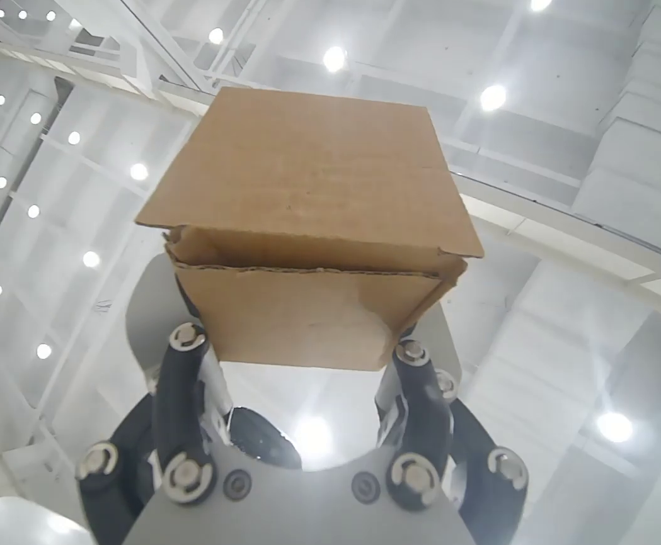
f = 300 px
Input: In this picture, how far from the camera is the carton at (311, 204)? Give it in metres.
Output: 0.09
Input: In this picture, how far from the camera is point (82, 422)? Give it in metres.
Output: 7.23
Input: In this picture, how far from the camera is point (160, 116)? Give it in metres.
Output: 8.07
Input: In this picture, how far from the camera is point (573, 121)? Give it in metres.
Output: 6.41
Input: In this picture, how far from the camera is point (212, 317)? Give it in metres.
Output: 0.10
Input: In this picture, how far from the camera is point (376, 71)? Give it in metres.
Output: 7.44
